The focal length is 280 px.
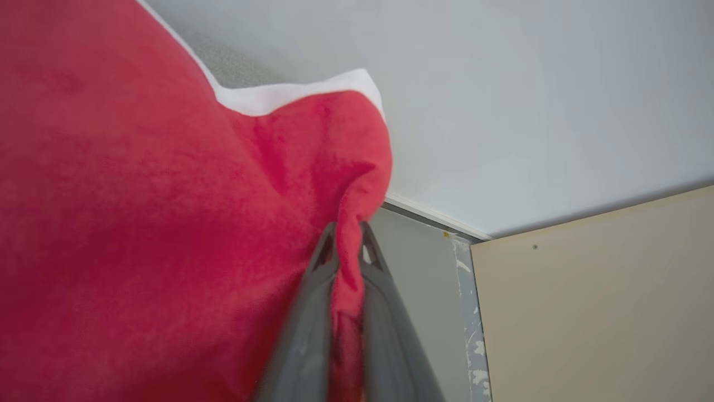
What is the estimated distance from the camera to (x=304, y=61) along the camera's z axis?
1.153 feet

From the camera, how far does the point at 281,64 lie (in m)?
0.355

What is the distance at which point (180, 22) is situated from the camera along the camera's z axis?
0.308 m

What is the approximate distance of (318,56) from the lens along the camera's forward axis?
34.5cm

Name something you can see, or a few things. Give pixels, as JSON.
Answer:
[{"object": "wall", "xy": [530, 112]}, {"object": "red garment", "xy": [140, 223]}]

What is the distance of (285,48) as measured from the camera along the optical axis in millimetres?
336
